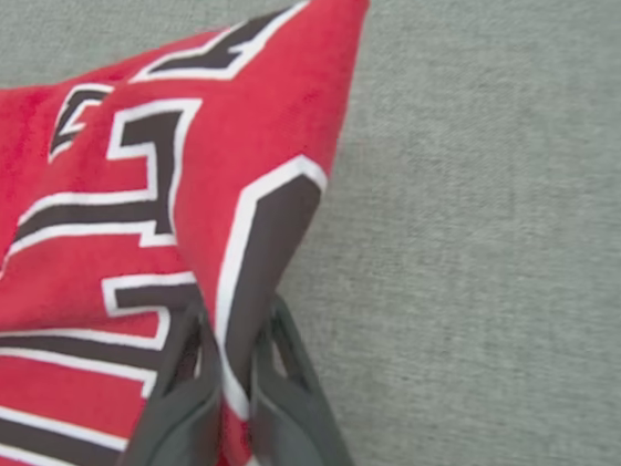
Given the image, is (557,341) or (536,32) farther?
(536,32)

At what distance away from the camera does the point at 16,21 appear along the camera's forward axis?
7.96 inches

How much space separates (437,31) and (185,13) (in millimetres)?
89

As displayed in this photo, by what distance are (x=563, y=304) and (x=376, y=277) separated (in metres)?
0.044

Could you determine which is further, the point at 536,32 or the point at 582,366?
the point at 536,32

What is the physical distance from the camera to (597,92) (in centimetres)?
16.7

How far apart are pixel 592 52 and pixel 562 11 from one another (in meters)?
0.019

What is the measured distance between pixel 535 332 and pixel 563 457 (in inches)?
1.07

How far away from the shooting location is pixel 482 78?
0.563 ft

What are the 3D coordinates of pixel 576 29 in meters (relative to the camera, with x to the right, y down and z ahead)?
(0.082, -0.063, 0.179)

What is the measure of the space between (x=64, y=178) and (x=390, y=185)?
8.6 centimetres

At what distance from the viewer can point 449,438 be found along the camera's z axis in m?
0.129

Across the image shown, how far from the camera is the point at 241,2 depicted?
0.195 meters

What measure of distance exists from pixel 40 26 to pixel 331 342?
0.547 ft

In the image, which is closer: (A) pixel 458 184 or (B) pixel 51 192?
(B) pixel 51 192

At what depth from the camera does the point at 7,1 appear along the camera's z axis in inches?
8.25

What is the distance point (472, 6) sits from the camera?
0.611ft

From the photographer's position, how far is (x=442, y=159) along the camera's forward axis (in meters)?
0.159

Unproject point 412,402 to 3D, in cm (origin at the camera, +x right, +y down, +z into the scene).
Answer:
(2.3, 3.9, 13.2)

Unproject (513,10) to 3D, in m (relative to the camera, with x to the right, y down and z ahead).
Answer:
(0.065, -0.072, 0.184)

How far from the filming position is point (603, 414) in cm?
13.0
